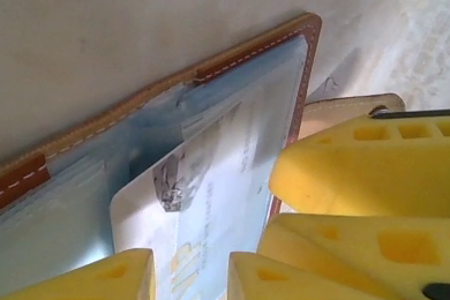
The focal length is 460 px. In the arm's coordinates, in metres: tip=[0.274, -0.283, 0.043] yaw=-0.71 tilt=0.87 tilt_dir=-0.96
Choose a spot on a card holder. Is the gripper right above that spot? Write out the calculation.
Card holder: pixel (30, 223)
Spot straight below the gripper: (135, 227)
Offset right in the picture ≈ -0.020 m
Offset up in the picture ≈ 0.014 m
Picture right, in the arm's axes = (cos(yaw), sin(yaw)) = (cos(-0.71), sin(-0.71)) = (0.758, -0.652)
Picture up, in the arm's axes = (-sin(yaw), cos(yaw)) = (0.652, 0.758)
Move = offset right · picture right + offset up · picture up = -0.020 · (0.758, -0.652) + 0.014 · (0.652, 0.758) = (-0.006, 0.024) m
Goal = tip + move = (0.274, -0.283) + (-0.006, 0.024) = (0.268, -0.259) m
Distance to move = √((-0.006)² + 0.024²) = 0.025 m
Lined up (within 0.02 m)? 0.025 ≥ 0.02, so no
